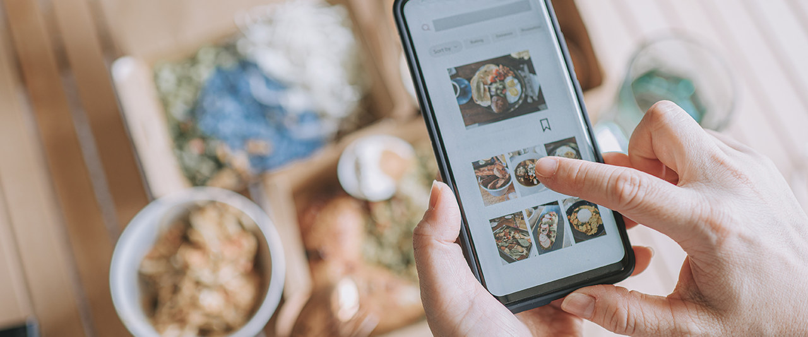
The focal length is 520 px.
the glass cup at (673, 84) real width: 7.1 cm
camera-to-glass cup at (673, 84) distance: 36.3 cm
